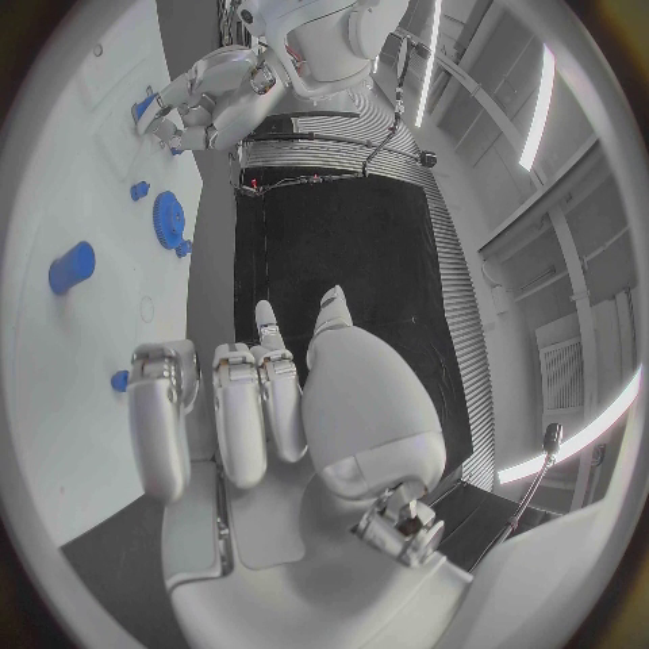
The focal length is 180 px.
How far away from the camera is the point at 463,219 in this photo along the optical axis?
1.45 meters

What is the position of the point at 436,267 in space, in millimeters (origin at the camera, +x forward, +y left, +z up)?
(1140, -853, 333)

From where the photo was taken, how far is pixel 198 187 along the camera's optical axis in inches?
10.47

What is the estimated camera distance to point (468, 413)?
1.05 metres

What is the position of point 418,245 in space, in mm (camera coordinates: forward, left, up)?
(1111, -693, 439)

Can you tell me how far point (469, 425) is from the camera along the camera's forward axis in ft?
3.41

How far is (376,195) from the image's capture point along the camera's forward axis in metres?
1.06

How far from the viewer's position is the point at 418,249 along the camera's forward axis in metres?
1.11

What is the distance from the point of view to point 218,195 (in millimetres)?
393

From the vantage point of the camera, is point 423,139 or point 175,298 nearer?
point 175,298

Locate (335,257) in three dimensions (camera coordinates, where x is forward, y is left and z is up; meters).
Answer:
(0.957, -0.094, 0.289)

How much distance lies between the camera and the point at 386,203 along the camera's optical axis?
1.07 metres

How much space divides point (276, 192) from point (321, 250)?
0.38 m

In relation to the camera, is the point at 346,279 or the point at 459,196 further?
the point at 459,196

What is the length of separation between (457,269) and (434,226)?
0.35 m

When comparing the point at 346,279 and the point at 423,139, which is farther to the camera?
the point at 423,139

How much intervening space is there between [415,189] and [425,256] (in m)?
0.45

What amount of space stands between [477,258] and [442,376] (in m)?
1.20

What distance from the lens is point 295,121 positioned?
100.1cm

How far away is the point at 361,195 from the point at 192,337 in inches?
44.65

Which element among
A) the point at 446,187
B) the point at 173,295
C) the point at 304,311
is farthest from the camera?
the point at 446,187

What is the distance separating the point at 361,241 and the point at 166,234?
3.243 feet

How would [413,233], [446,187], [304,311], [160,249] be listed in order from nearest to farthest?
[160,249] → [304,311] → [413,233] → [446,187]
